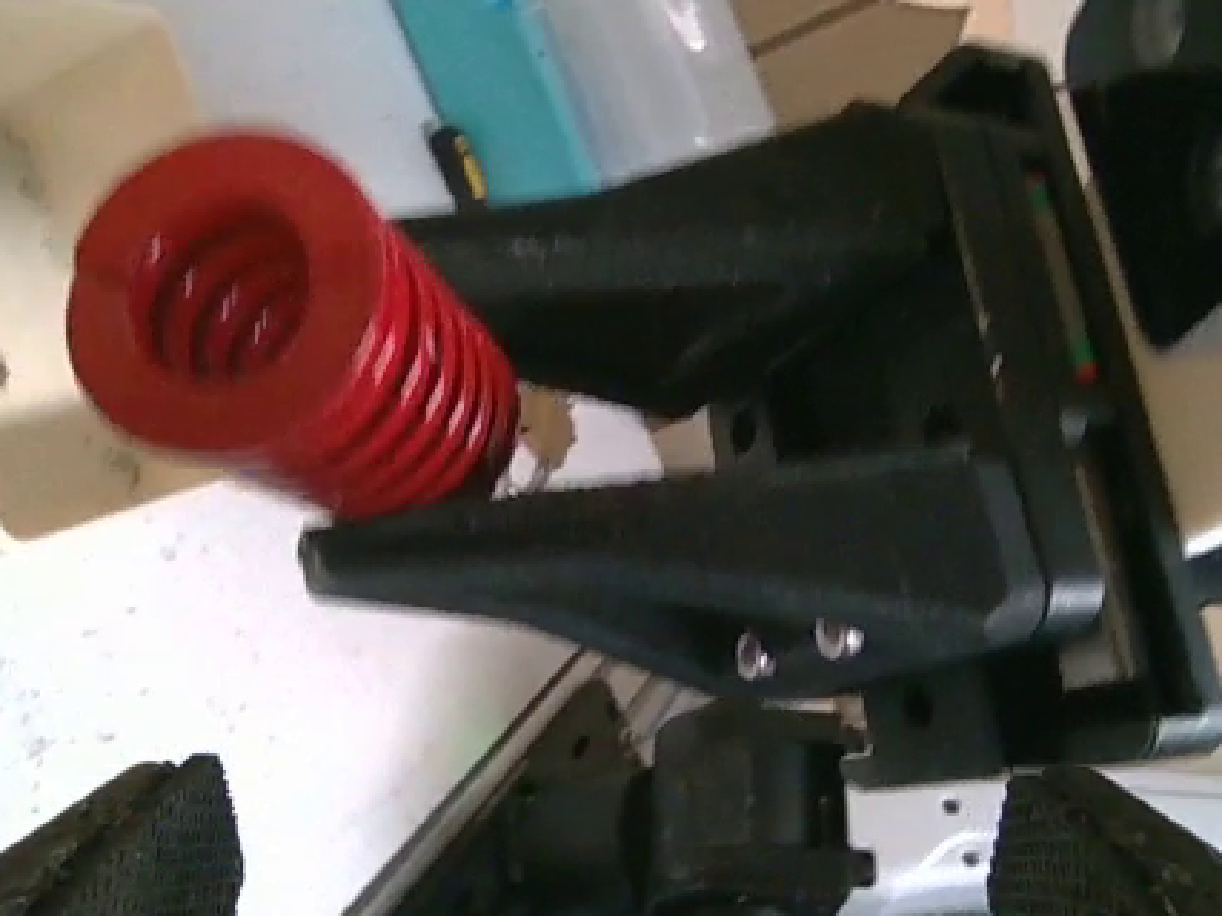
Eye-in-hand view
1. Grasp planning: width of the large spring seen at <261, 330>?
2.5 cm
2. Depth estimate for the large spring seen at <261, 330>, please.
10.1 cm or so.
